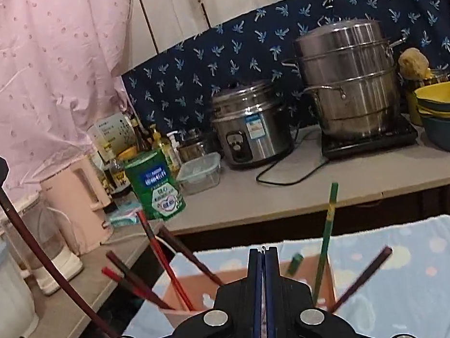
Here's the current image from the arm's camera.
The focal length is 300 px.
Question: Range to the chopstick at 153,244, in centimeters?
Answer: 33.6 centimeters

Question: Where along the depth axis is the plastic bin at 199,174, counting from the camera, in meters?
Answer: 0.923 meters

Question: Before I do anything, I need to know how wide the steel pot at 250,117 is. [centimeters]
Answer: 24.5 centimeters

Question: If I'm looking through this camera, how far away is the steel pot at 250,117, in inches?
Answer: 36.3 inches

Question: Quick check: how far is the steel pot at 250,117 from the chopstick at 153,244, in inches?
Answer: 25.8 inches

